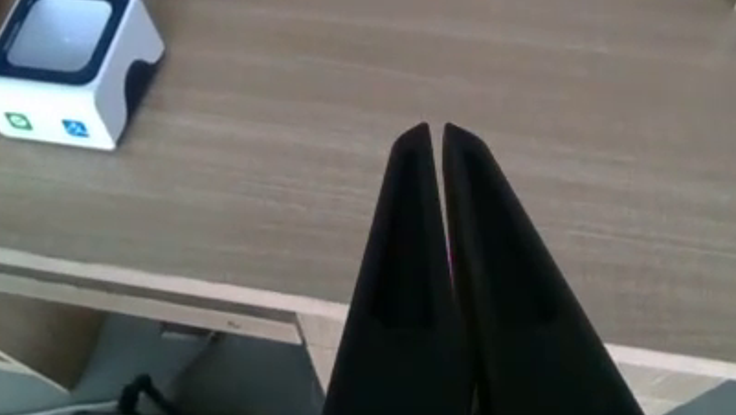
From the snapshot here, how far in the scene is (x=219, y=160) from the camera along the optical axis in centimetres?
45.6

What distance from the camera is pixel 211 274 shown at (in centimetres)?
40.8

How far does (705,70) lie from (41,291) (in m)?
0.61

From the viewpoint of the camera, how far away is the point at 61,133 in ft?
1.46

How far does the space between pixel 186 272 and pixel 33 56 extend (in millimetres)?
196

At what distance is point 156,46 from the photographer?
1.630 ft

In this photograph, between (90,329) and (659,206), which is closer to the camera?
(659,206)

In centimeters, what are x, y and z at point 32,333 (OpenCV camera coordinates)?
(-52.4, 19.6, 95.4)

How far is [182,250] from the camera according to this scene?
0.42 meters

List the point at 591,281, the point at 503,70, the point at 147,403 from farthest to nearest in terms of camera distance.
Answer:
the point at 147,403 > the point at 503,70 > the point at 591,281

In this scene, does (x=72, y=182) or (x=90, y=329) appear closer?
(x=72, y=182)

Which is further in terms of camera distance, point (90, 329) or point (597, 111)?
point (90, 329)

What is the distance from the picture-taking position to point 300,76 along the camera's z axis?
500mm

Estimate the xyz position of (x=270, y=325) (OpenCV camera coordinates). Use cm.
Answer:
(-7.9, 9.7, 50.0)

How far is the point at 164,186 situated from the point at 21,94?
0.381 ft

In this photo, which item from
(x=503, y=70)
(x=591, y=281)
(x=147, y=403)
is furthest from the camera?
(x=147, y=403)

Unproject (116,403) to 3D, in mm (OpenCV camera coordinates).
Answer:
(-429, 334, 1050)

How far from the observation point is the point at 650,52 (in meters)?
0.51

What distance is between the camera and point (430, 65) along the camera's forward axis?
50.5cm

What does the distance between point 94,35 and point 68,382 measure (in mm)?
830

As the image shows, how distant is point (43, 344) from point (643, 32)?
97.9cm

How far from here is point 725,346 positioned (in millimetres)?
385
